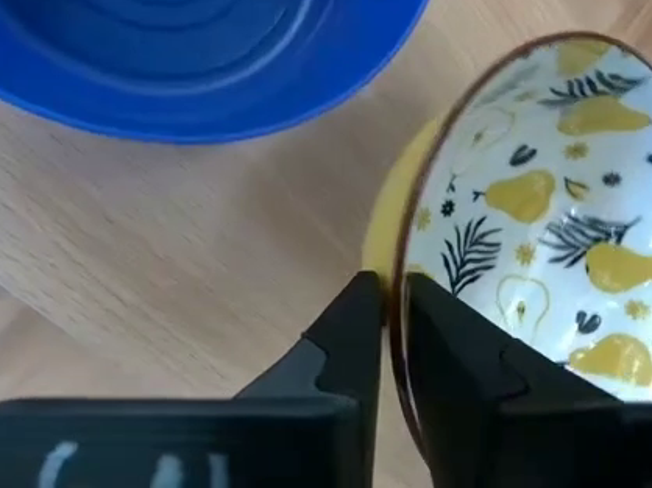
Q1. I'm aiming for the yellow pear-patterned mini bowl located at <545, 186>: left or right from here?
a. right
b. left
A1. a

Q2. How far forward of the tool tip is the yellow pear-patterned mini bowl located at <545, 186>, along the tool axis?
a. 3 inches
b. 6 inches
A2. a

